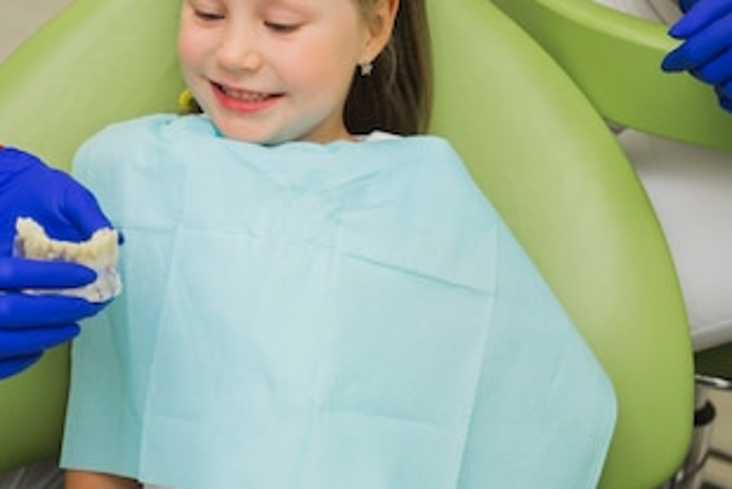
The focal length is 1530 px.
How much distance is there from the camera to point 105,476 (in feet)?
3.85

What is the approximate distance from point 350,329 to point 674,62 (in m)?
0.34

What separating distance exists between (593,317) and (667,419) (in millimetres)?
94

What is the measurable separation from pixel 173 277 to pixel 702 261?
48 cm

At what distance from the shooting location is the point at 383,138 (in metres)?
1.26

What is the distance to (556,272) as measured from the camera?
4.06 feet

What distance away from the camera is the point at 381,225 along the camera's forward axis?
118 cm

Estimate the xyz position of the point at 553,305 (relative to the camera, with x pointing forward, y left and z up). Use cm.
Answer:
(120, -14, -5)

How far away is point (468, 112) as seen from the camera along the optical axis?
129 cm

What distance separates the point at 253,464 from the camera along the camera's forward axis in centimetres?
112

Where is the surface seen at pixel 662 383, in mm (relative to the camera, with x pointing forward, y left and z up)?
(1210, -227, -106)

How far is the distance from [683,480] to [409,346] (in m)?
0.70

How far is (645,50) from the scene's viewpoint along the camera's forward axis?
4.13ft

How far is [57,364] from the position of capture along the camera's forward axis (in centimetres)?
121

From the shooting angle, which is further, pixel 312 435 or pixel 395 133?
pixel 395 133

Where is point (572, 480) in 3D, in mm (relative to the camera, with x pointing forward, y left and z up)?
(1186, -155, -178)

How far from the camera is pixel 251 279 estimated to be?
3.76 feet

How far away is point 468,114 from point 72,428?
417 millimetres

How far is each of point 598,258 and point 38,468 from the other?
0.50 metres
